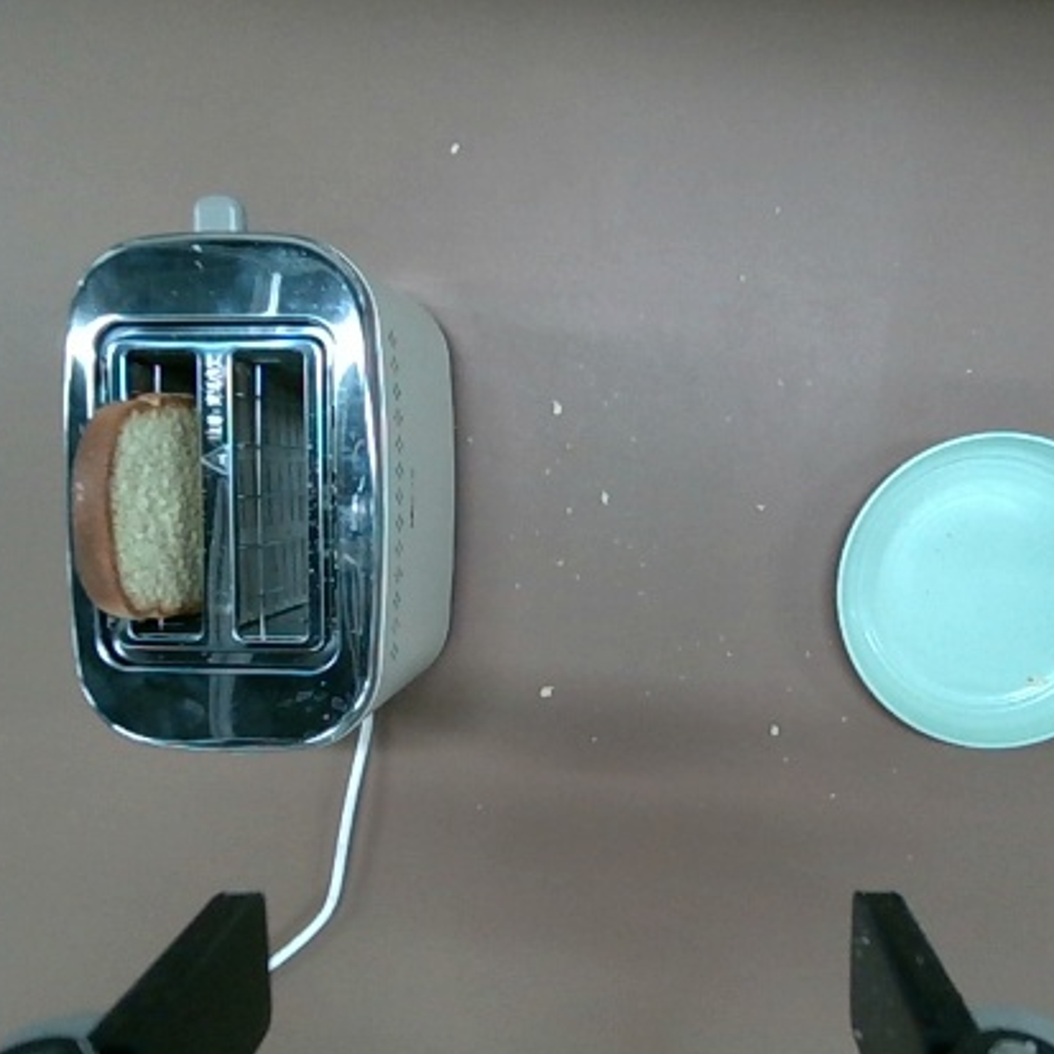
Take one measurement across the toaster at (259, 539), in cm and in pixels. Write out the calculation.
Actual span ≈ 24.3 cm
Endpoints: (259, 233), (259, 746)
Span in the image = 746 - 233 = 513 px
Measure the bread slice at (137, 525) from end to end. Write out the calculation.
Actual span ≈ 10.1 cm
Endpoints: (137, 396), (137, 618)
Span in the image = 618 - 396 = 222 px
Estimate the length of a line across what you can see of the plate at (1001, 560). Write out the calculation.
Actual span ≈ 19.9 cm
Endpoints: (996, 432), (996, 746)
Span in the image = 746 - 432 = 314 px
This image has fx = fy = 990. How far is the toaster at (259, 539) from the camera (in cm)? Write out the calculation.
Distance from the camera = focal length × actual span / span in the image = 990 × 24.3 / 513 = 46.9 cm
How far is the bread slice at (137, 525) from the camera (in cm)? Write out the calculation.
Distance from the camera = focal length × actual span / span in the image = 990 × 10.1 / 222 = 45.0 cm
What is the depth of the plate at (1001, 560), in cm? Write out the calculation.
Distance from the camera = focal length × actual span / span in the image = 990 × 19.9 / 314 = 62.7 cm
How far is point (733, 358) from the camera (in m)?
0.636
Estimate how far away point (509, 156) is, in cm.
63.3
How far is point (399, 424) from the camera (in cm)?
49.8
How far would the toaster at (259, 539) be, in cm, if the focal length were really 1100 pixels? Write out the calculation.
Distance from the camera = focal length × actual span / span in the image = 1100 × 24.3 / 513 = 52.1 cm
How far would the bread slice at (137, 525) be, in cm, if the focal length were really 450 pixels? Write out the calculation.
Distance from the camera = focal length × actual span / span in the image = 450 × 10.1 / 222 = 20.5 cm
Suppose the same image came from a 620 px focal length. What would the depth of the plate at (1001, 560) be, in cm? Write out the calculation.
Distance from the camera = focal length × actual span / span in the image = 620 × 19.9 / 314 = 39.3 cm
